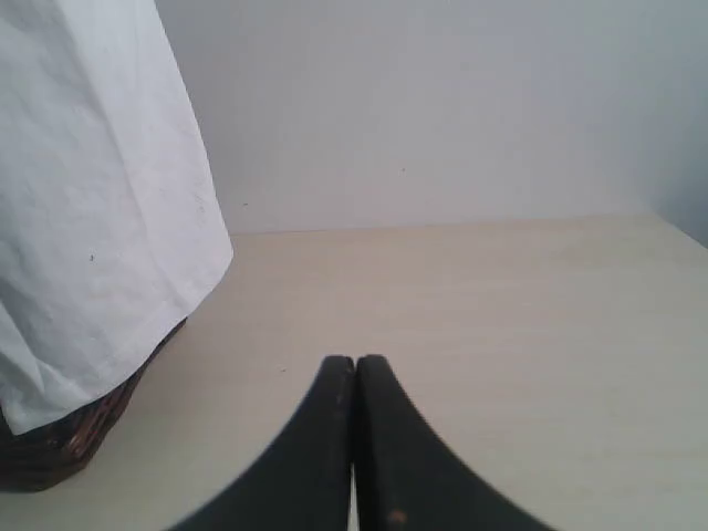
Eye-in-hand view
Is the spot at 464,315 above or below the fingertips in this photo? Above
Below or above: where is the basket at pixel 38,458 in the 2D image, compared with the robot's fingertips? Below
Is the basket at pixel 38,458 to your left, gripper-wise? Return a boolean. True
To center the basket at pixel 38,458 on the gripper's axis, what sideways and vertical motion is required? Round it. Left 8 in, down 7 in
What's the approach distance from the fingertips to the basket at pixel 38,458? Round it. 7 in
